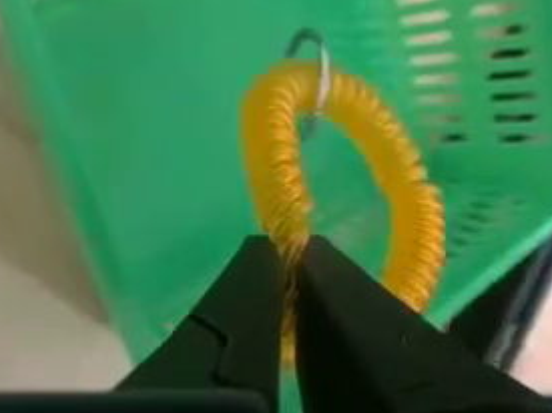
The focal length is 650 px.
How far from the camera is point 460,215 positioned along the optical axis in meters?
0.213

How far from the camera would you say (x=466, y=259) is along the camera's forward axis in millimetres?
192

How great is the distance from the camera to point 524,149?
208 mm

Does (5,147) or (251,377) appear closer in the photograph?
(251,377)

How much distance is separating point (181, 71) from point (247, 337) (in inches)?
4.72

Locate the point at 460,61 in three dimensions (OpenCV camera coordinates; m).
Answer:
(0.058, -0.046, 0.208)

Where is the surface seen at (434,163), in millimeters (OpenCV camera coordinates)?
(54, -15, 229)

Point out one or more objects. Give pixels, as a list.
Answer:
- yellow coil band (366, 179)
- small metal ring (308, 47)
- green mesh tray (197, 27)

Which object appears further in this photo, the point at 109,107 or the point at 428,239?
the point at 109,107

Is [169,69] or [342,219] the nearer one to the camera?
[169,69]

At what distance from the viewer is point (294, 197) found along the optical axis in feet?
0.352

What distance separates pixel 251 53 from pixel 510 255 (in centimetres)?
9.5

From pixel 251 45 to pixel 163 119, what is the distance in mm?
36

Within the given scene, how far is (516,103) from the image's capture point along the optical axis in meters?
0.203

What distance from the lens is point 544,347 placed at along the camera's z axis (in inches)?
12.50

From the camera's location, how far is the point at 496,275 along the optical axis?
0.626 feet

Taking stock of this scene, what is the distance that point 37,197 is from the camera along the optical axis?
0.159 metres
